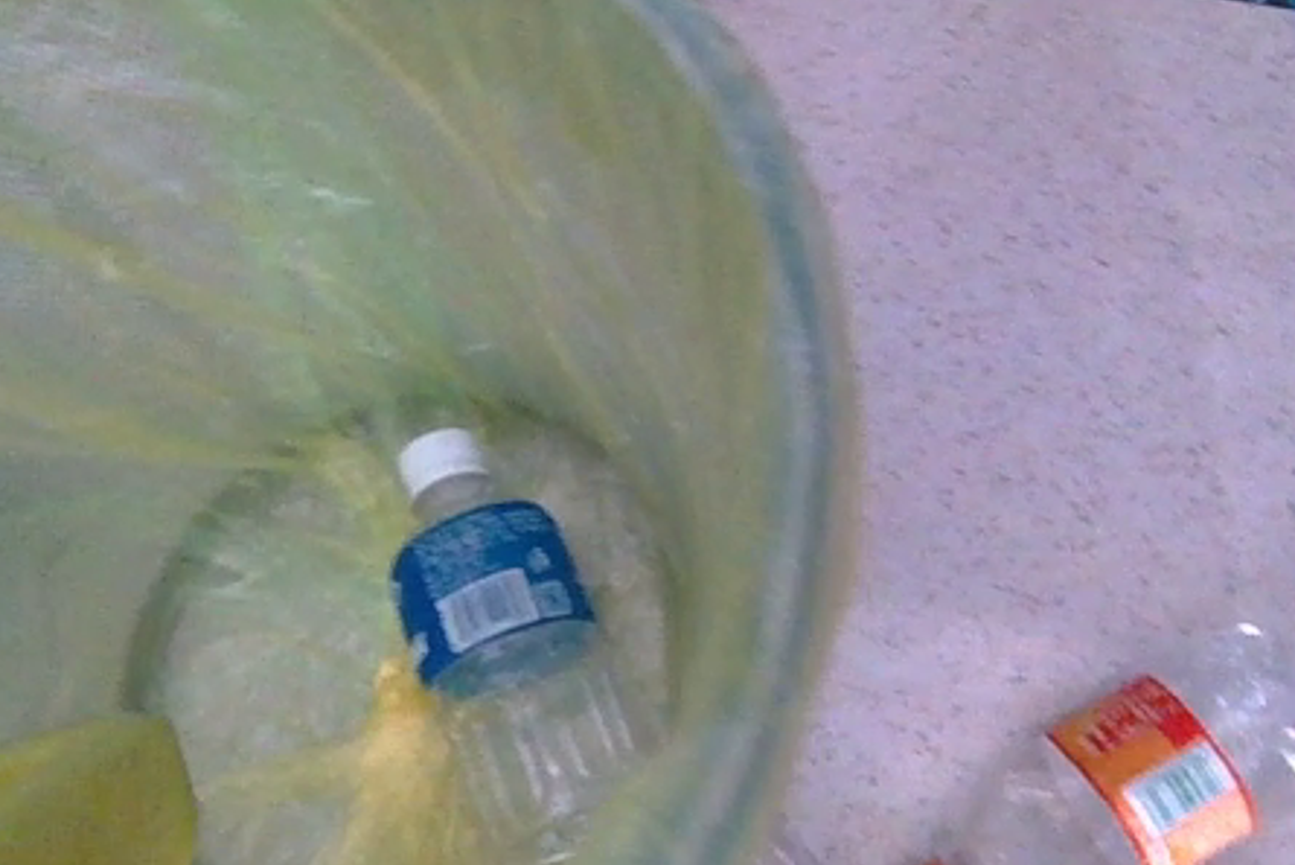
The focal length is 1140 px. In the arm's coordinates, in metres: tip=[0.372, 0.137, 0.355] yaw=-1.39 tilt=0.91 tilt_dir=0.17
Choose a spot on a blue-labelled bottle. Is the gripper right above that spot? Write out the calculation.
Blue-labelled bottle: pixel (510, 653)
Where the gripper would land: (745, 820)
Offset right in the image ≈ -0.074 m
Offset up in the image ≈ 0.065 m
Image right, in the arm's axes = (cos(yaw), sin(yaw)) = (cos(-1.39), sin(-1.39)) = (0.180, -0.984)
Image up, in the arm's axes = (-sin(yaw), cos(yaw)) = (0.984, 0.180)
Move = offset right · image right + offset up · image up = -0.074 · (0.180, -0.984) + 0.065 · (0.984, 0.180) = (0.051, 0.085) m
New position = tip + move = (0.372, 0.137) + (0.051, 0.085) = (0.423, 0.222) m
Distance to move = √(0.051² + 0.085²) = 0.099 m
Lined up (within 0.02 m)? 0.099 ≥ 0.02, so no
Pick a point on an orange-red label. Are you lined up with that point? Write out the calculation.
Orange-red label: pixel (1139, 744)
Where the gripper would land: (745, 820)
Offset right in the image ≈ 0.129 m
Offset up in the image ≈ 0.035 m
Image right, in the arm's axes = (cos(yaw), sin(yaw)) = (cos(-1.39), sin(-1.39)) = (0.180, -0.984)
Image up, in the arm's axes = (-sin(yaw), cos(yaw)) = (0.984, 0.180)
Move = offset right · image right + offset up · image up = 0.129 · (0.180, -0.984) + 0.035 · (0.984, 0.180) = (0.058, -0.121) m
New position = tip + move = (0.372, 0.137) + (0.058, -0.121) = (0.430, 0.016) m
Distance to move = √(0.058² + (-0.121)²) = 0.134 m
Lined up (within 0.02 m)? 0.134 ≥ 0.02, so no
